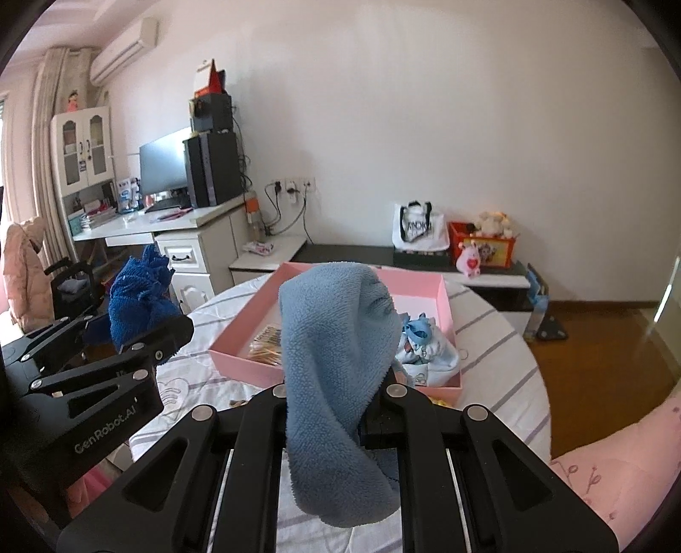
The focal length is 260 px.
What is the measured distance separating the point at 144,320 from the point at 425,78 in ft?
4.919

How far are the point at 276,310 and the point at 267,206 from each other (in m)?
1.233

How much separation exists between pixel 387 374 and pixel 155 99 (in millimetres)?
2291

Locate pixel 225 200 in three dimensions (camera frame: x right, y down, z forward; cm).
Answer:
(-61.0, -40.5, 130.3)

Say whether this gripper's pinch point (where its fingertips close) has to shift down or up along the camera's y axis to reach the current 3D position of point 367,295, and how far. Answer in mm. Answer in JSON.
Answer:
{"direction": "up", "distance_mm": 29}

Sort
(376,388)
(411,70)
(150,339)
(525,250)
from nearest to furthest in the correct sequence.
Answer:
(376,388) → (150,339) → (411,70) → (525,250)

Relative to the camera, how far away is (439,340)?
0.789 feet

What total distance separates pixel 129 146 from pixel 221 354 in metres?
2.347

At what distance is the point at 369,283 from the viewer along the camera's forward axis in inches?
3.76

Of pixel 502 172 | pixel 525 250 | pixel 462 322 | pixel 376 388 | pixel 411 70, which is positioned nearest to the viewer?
pixel 376 388

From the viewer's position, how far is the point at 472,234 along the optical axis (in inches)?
48.32

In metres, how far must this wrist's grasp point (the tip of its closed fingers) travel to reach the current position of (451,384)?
0.181

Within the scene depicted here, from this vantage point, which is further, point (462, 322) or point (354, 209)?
point (354, 209)

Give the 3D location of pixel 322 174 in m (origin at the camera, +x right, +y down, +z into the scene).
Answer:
(-0.082, -0.558, 1.391)

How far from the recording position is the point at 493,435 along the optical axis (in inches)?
2.03

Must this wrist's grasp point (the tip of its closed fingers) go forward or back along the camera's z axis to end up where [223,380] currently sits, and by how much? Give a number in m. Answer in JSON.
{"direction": "forward", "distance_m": 0.171}

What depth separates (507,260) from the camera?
3.946 ft

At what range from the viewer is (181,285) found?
123.7 cm

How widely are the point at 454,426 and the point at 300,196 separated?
1.518 m

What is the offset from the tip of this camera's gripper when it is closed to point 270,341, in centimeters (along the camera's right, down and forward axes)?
(-8.9, 5.1, 19.9)

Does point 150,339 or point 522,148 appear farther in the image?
point 522,148

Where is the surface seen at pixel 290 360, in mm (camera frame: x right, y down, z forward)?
(-14, 25, 73)

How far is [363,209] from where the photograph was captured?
4.741ft

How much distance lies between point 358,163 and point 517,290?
107.7cm

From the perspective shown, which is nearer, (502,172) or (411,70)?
(411,70)

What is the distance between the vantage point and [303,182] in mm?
1435

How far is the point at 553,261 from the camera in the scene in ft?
4.318
